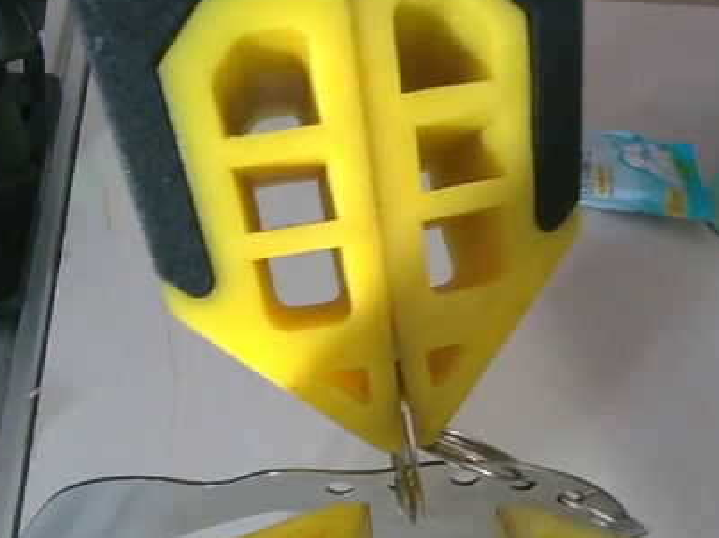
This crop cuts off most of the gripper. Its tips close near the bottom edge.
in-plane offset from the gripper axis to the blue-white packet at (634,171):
12.9 cm right; 6.5 cm down
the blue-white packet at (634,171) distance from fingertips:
39.8 cm
